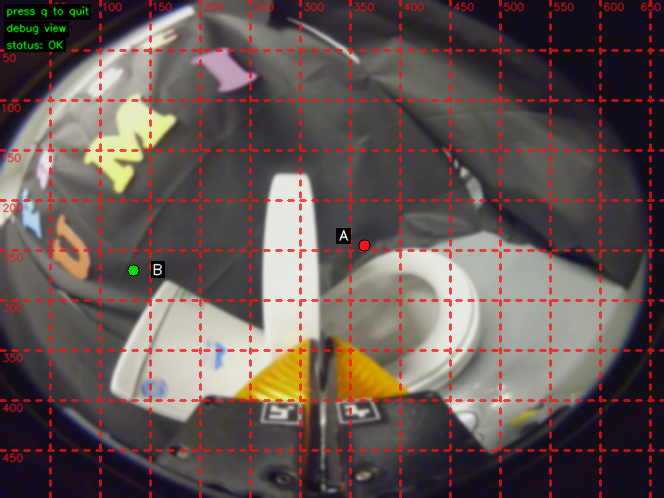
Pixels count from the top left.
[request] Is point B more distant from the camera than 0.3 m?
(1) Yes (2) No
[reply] (1) Yes
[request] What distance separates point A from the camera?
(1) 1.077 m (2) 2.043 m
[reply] (1) 1.077 m
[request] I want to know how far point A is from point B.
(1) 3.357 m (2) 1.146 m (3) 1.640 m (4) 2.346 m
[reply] (2) 1.146 m
